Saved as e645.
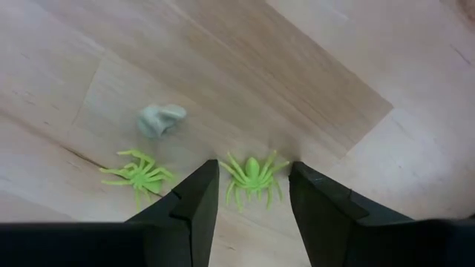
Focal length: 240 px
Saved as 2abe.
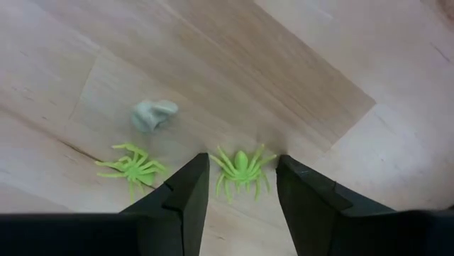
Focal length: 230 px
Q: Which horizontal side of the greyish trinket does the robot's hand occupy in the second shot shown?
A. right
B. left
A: A.
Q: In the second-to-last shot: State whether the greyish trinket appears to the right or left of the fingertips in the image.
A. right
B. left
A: B.
